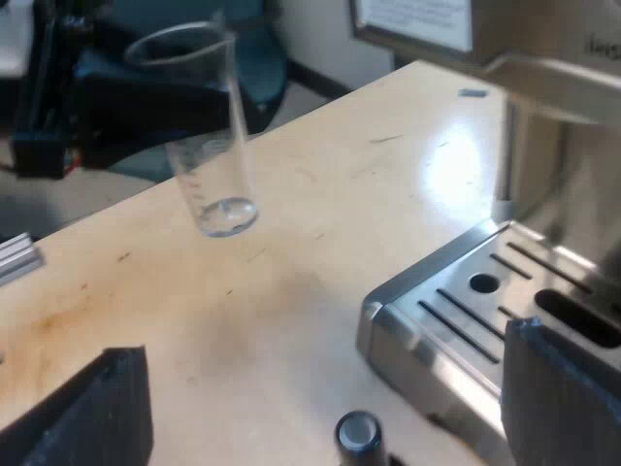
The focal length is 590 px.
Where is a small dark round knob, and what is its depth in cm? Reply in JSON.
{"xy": [359, 432], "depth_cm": 29.9}
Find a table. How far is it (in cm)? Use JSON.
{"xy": [320, 175], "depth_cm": 62.1}
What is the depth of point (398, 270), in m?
0.49
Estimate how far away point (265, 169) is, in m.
0.65
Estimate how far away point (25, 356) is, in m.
0.49
